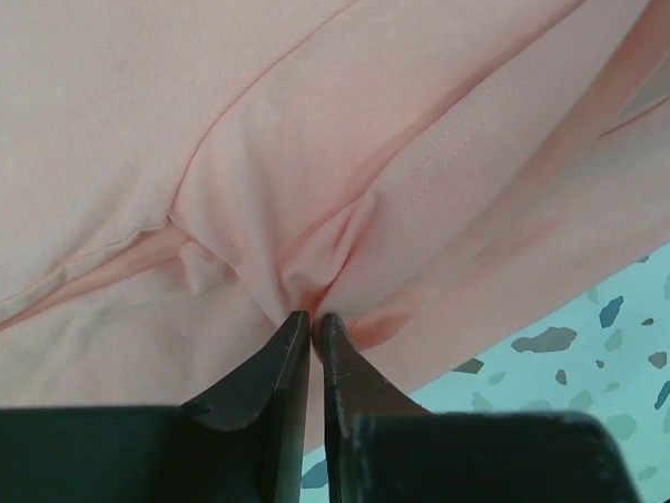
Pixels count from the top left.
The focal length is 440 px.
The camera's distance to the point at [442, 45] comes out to 14.6 cm.
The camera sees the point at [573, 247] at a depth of 18.1 cm.
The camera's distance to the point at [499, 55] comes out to 15.6 cm.
